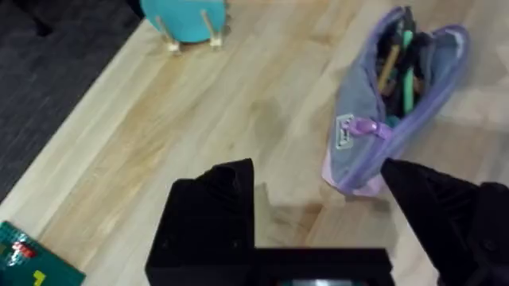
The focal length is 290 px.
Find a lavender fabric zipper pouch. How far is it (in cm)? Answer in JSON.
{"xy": [375, 125], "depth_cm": 28.3}
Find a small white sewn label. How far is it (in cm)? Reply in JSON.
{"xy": [343, 137], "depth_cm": 32.7}
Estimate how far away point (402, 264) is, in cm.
32.9
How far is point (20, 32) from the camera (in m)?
1.72
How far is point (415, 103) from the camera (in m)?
0.36
